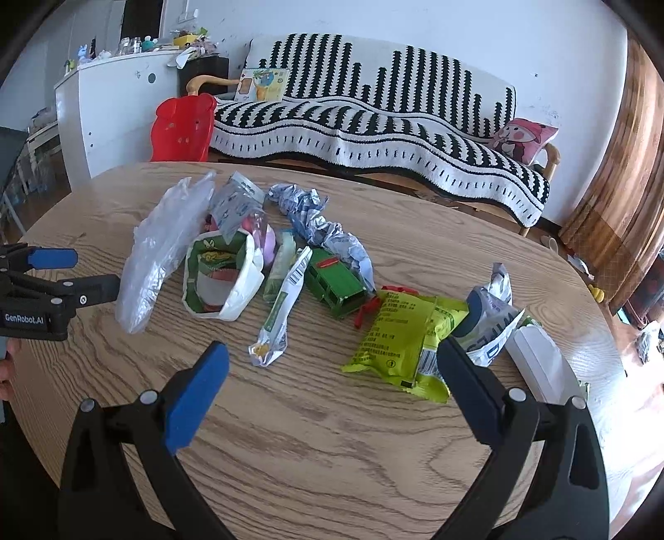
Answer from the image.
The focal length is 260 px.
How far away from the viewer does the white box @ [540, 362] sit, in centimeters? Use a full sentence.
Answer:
Along the camera's viewing axis, the white box @ [540, 362] is 16.5 cm out.
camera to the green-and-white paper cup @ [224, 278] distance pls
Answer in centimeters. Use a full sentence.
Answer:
The distance from the camera to the green-and-white paper cup @ [224, 278] is 18.0 cm.
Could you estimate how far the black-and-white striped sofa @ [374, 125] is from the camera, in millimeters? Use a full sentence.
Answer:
Relative to the camera, the black-and-white striped sofa @ [374, 125] sits at a depth of 810 mm.
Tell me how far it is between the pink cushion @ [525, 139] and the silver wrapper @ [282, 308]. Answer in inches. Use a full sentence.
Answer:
The vector from the pink cushion @ [525, 139] to the silver wrapper @ [282, 308] has a length of 48.5 in.
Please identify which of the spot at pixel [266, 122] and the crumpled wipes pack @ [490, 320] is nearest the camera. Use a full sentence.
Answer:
In the comparison between the spot at pixel [266, 122] and the crumpled wipes pack @ [490, 320], the closer to the camera is the crumpled wipes pack @ [490, 320].
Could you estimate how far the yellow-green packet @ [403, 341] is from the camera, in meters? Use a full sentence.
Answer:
The yellow-green packet @ [403, 341] is at a depth of 0.158 m.
